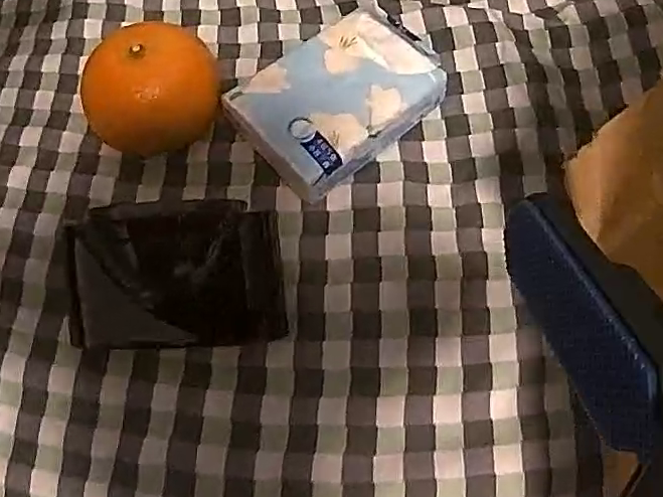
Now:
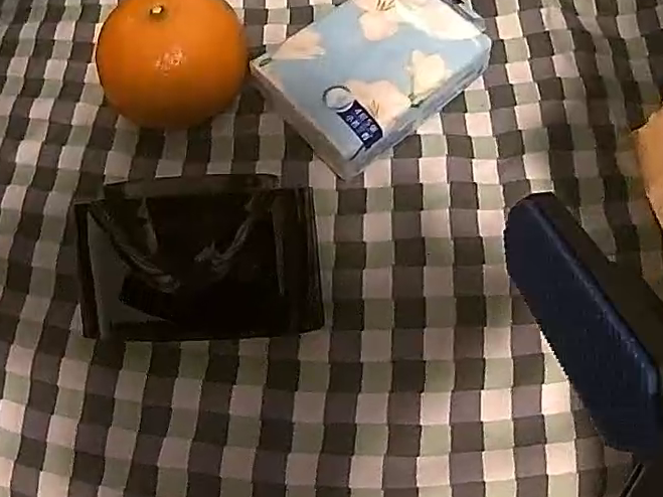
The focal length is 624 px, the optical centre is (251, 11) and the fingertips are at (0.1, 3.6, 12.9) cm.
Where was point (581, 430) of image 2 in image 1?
[527, 432]
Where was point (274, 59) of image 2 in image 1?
[244, 93]
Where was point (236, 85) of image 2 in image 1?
[209, 116]
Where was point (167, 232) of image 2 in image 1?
[147, 251]
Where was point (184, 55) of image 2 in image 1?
[161, 89]
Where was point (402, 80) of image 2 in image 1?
[362, 113]
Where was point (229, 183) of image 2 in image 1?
[204, 206]
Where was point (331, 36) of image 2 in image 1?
[297, 71]
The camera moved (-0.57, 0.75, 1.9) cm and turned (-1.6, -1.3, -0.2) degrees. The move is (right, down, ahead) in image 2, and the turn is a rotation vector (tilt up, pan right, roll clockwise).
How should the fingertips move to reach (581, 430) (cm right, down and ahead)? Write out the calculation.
In image 1: (527, 432)
Lens distortion: too large to triangulate
Depth: about 13.2 cm
Right of the camera: about 9.6 cm
Down from the camera: about 12.2 cm
From the fingertips = (right, down, depth) - fingertips = (9.6, 12.2, 13.2) - (0.1, 3.6, 12.9) = (9.5, 8.6, 0.3) cm
Between the fingers? no
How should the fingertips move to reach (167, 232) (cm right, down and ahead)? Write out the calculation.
In image 1: (147, 251)
Lens distortion: too large to triangulate
Depth: about 17.0 cm
Right of the camera: about -2.4 cm
Down from the camera: about 6.3 cm
From the fingertips = (right, down, depth) - fingertips = (-2.4, 6.3, 17.0) - (0.1, 3.6, 12.9) = (-2.5, 2.7, 4.1) cm
Between the fingers? no
